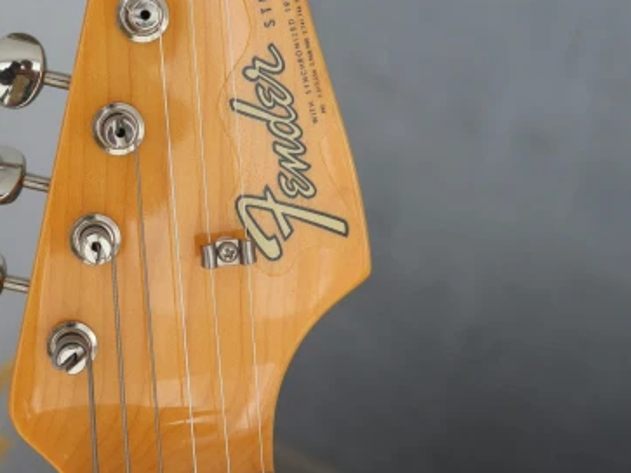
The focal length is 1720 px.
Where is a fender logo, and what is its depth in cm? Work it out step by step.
Position in the image: (287, 162)
Endpoints: (270, 44), (282, 254)
Size in the image = sqrt((282 - 270)**2 + (254 - 44)**2) = 210 px
Actual size ~ 4.9 cm
Distance from the camera = focal length * actual size / size in the image = 1720 * 4.9 / 210 = 40.1 cm
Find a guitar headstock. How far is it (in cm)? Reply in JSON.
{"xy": [188, 82], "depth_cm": 38.7}
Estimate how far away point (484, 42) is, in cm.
65.7
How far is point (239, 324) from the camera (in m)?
0.410
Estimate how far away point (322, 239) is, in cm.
40.7
